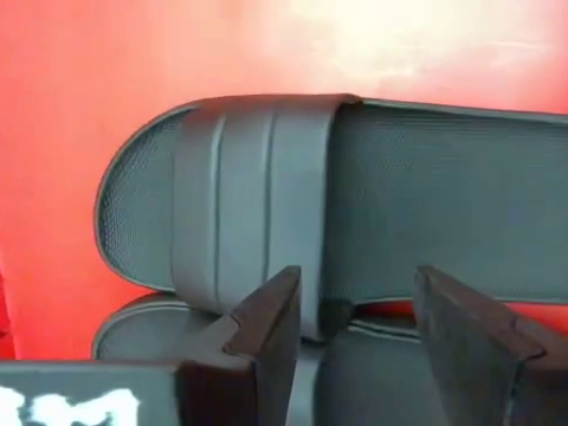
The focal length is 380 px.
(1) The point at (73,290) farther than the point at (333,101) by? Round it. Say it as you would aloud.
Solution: Nine centimetres
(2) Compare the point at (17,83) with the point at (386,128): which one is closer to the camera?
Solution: The point at (386,128)
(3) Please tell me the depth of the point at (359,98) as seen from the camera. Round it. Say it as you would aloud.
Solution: Fifteen centimetres
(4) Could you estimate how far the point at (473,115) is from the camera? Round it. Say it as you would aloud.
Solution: Fifteen centimetres
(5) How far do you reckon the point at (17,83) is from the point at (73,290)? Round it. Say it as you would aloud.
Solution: Twelve centimetres
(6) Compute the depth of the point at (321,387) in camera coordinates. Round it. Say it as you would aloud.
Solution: Sixteen centimetres
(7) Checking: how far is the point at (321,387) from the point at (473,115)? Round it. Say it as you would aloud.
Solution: Thirteen centimetres
